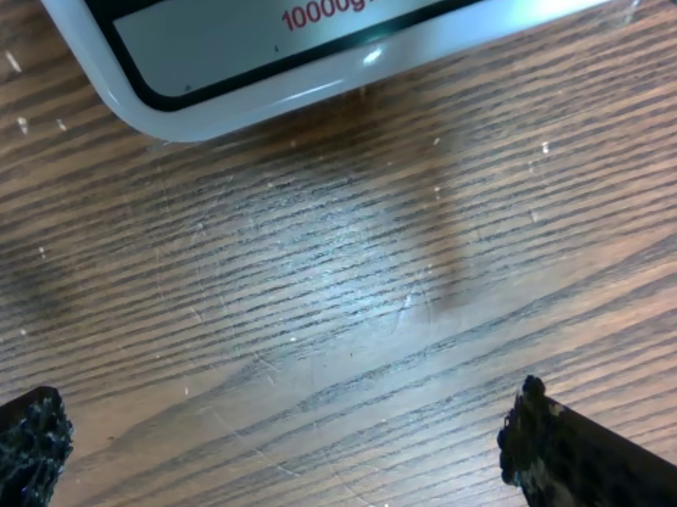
the scale near (203, 61) depth ... 6.5 cm
the scale near (203, 61) L-R distance from jaws ... left by 1.2 cm
Wrist camera up/down from the gripper's centerline toward the scale near (203, 61) ... up
